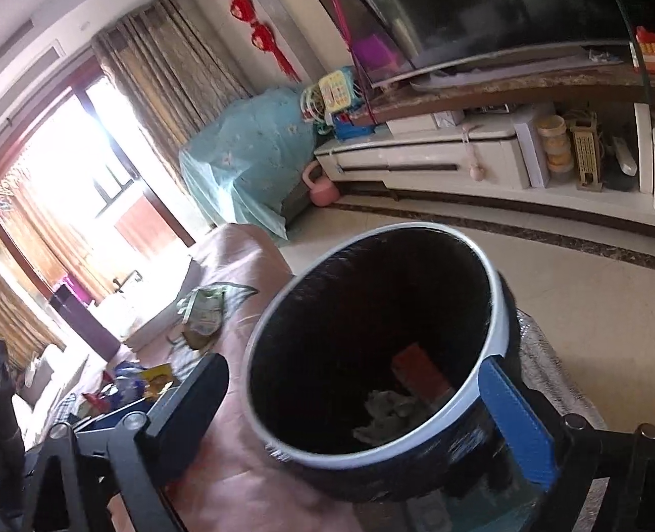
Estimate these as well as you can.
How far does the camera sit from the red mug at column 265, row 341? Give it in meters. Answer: I can't tell, because I don't see any red mug.
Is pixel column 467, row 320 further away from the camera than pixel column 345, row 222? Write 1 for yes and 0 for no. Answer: 0
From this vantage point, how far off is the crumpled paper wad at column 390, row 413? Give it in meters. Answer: 0.25 m, roughly.
